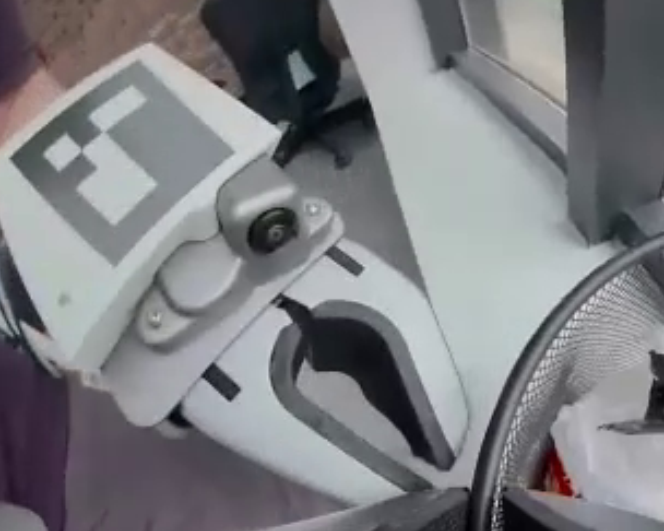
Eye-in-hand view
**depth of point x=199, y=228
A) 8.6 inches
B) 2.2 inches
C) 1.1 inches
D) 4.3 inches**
D

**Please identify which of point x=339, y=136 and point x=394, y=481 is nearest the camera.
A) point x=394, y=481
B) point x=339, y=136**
A

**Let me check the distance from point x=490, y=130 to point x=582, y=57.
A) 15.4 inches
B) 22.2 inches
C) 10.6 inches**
A

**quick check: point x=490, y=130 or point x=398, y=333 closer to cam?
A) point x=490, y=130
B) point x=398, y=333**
B

